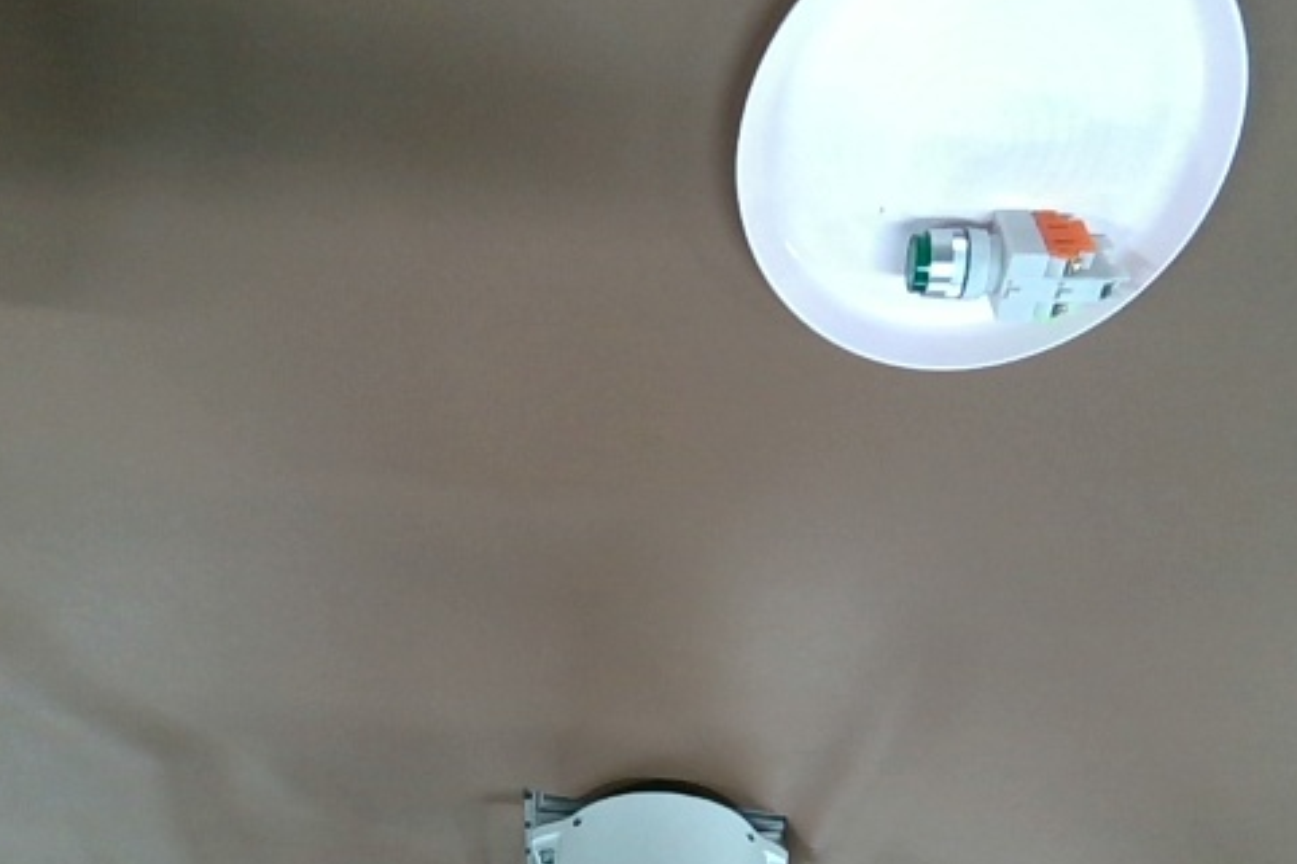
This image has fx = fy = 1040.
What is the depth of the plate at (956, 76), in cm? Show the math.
True span ~ 18.7 cm
Edge pixels: (738, 152), (1233, 152)
Span in pixels = 1233 - 738 = 495 px
Depth = focal length * true span / span in pixels = 1040 * 18.7 / 495 = 39.3 cm
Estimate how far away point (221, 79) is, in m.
0.393
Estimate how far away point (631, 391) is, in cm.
48.9
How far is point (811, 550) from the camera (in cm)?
55.9
